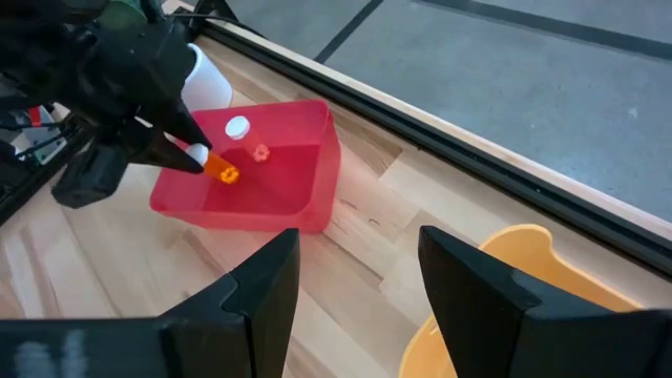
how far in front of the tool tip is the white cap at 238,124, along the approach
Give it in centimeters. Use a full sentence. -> Only counting the approach direction, the white cap at 238,124 is forward of the fingertip plane by 27.2 centimeters.
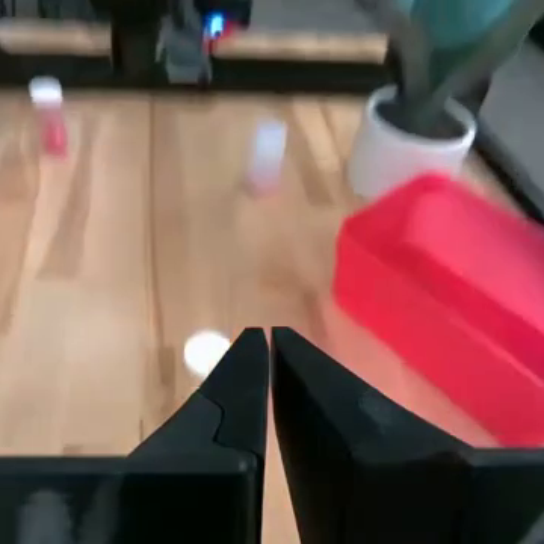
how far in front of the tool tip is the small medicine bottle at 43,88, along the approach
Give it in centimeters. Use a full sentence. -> Only counting the approach direction, the small medicine bottle at 43,88 is forward of the fingertip plane by 37.8 centimeters.
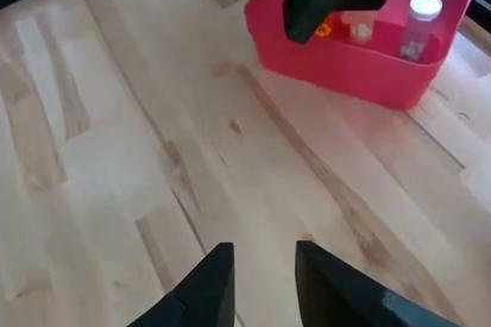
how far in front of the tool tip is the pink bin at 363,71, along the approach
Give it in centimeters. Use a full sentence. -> Only counting the approach direction, the pink bin at 363,71 is forward of the fingertip plane by 26.6 centimeters.
